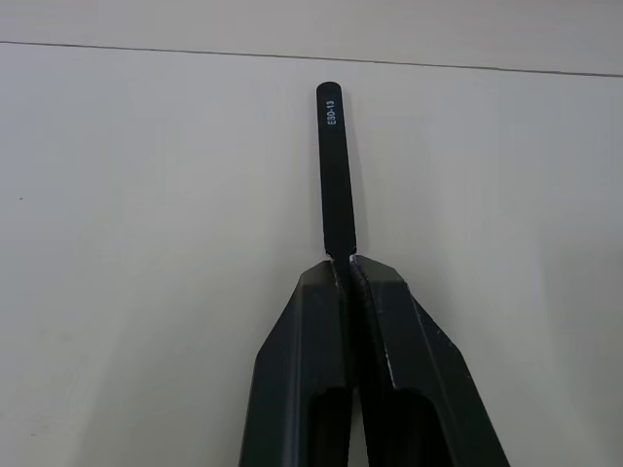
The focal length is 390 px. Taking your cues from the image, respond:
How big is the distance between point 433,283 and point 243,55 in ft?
0.397

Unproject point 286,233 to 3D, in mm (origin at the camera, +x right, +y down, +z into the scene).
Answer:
(-7, 0, 111)

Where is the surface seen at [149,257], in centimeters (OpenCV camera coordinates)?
(-4.6, 0.7, 10.9)

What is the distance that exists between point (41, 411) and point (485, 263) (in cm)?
11.7

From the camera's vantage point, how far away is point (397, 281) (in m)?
0.078

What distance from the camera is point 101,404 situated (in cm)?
8.8

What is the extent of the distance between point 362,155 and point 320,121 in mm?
19

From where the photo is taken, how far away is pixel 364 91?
0.471 ft

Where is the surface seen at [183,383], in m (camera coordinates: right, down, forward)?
(-0.030, 0.036, 0.090)

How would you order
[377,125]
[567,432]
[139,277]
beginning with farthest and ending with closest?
[377,125]
[139,277]
[567,432]

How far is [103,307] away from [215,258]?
3.2cm

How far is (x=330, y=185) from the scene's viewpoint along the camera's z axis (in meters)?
0.117

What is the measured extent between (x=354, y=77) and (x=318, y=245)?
3.03 inches

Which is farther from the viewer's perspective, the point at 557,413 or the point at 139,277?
the point at 139,277

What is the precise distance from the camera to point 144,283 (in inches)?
4.11

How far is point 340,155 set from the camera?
124 mm

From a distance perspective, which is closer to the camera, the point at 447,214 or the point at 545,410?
the point at 545,410

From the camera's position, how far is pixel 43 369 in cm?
9.3

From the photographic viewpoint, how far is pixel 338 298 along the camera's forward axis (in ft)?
0.233

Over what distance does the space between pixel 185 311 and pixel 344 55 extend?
11.9 centimetres

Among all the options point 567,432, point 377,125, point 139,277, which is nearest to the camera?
point 567,432

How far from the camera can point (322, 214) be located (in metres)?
0.113

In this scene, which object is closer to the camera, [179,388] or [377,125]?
[179,388]
